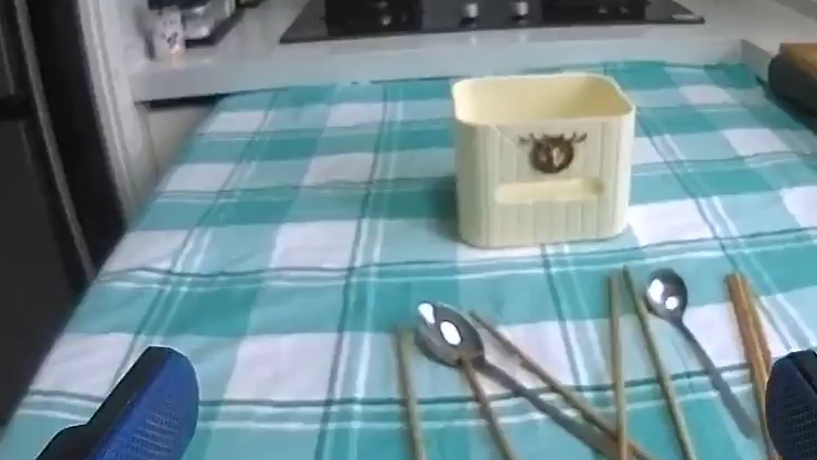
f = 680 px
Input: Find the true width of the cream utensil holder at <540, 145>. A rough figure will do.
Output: Somewhere near 16 cm.
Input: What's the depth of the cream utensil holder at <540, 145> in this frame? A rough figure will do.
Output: I'd estimate 58 cm.
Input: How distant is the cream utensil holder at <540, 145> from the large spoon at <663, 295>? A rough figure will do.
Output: 16 cm
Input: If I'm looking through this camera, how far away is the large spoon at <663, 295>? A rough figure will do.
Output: Estimated at 53 cm.
